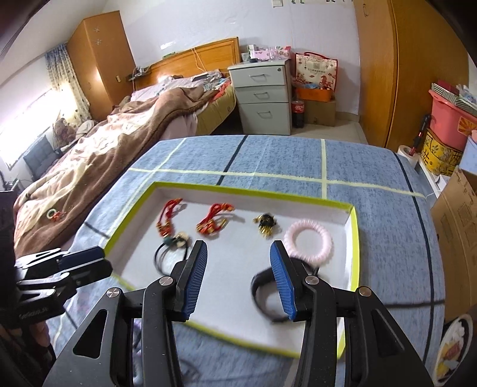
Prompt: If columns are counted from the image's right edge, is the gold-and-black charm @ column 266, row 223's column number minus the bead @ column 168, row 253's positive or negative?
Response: negative

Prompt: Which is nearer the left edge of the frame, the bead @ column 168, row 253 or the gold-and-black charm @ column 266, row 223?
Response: the bead

